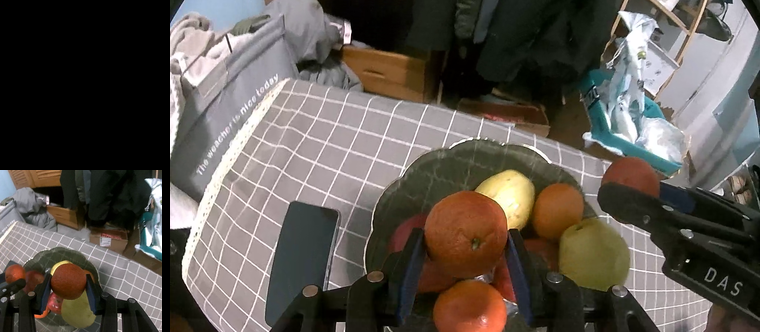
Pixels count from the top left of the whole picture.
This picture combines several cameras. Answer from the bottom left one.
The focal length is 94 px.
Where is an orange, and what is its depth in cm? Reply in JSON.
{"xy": [68, 281], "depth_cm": 9.2}
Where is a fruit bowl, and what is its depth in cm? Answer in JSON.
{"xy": [41, 324], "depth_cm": 20.9}
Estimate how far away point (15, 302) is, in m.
0.064
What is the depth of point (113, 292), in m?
0.208
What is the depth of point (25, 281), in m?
0.152
